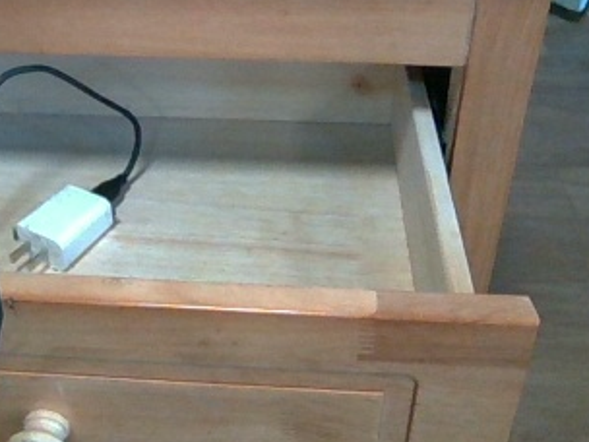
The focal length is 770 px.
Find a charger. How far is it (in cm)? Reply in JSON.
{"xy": [66, 227], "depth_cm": 43.9}
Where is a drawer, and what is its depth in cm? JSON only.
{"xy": [442, 220], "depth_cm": 36.5}
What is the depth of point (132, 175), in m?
0.51
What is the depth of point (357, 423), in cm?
30.0
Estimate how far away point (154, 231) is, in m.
0.46
